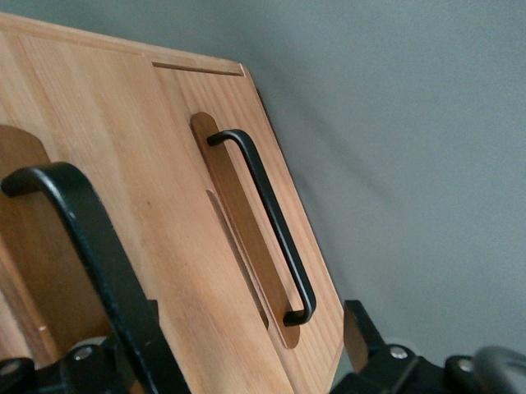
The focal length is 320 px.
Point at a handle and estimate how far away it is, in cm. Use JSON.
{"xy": [64, 185], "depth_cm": 10.0}
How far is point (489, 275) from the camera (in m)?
0.315
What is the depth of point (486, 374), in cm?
8.4
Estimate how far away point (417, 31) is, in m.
0.282
